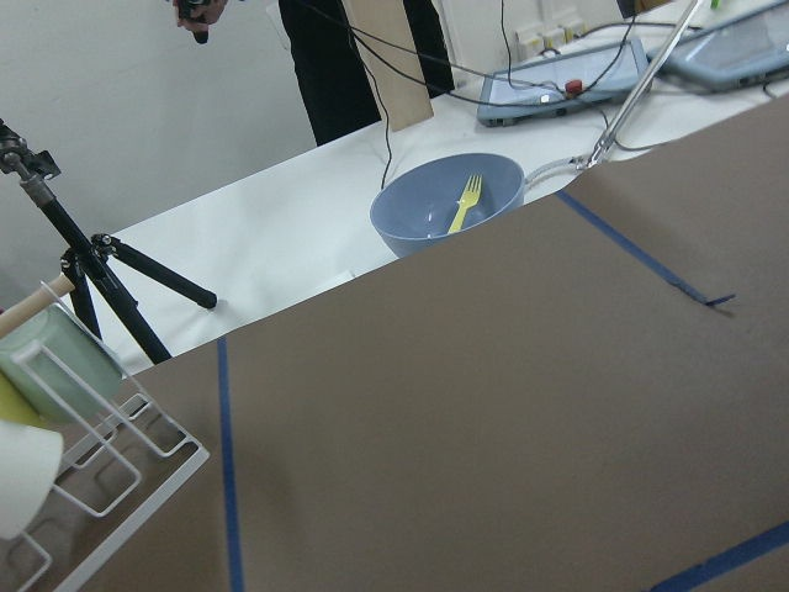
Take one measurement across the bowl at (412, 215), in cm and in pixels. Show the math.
True size: about 19.4 cm
Opposite edges: (375, 227), (519, 165)
Size in pixels = sqrt((519 - 375)^2 + (227 - 165)^2) = 157 px
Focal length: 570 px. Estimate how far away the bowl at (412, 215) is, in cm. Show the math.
Distance = focal length * true size / size in pixels = 570 * 19.4 / 157 = 70.4 cm
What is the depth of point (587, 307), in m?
0.480
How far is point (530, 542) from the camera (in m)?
0.348
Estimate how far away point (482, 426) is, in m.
0.422
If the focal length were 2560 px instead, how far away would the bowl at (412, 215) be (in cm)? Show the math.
Distance = focal length * true size / size in pixels = 2560 * 19.4 / 157 = 316.3 cm
